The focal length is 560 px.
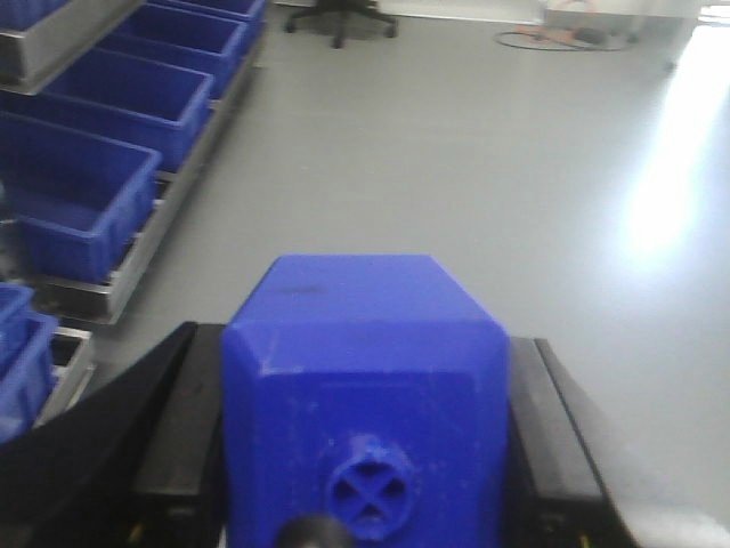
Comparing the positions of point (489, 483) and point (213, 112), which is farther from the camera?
point (213, 112)

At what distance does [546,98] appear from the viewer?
103.55 inches

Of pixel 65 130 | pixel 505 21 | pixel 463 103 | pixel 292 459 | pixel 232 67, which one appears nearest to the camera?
pixel 292 459

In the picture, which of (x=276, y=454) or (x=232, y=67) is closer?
(x=276, y=454)

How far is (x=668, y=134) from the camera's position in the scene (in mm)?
2364

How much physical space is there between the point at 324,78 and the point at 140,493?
2.805 m

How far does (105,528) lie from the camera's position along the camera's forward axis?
7.4 cm

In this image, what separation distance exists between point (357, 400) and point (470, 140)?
230.6 centimetres

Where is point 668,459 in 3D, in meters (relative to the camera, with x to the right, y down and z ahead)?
(0.678, 0.451, 1.204)

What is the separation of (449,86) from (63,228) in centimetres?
203.9

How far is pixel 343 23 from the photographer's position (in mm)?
3391

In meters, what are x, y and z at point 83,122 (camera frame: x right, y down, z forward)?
(-0.720, -0.338, 1.532)

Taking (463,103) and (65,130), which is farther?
(463,103)

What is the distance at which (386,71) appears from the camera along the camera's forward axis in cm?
283.6

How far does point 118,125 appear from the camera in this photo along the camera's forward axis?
153.3cm

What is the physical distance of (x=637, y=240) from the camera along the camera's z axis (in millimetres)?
1796

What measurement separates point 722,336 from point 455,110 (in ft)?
4.667

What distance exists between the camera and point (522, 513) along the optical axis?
0.080 metres

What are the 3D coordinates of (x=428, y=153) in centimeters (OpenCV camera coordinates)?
(30.4, -37.0, 220.4)

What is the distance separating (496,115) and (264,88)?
1070 mm

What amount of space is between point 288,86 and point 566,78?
138.4cm

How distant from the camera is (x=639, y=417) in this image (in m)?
1.288

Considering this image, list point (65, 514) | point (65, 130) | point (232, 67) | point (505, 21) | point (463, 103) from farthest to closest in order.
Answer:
point (505, 21), point (463, 103), point (232, 67), point (65, 130), point (65, 514)
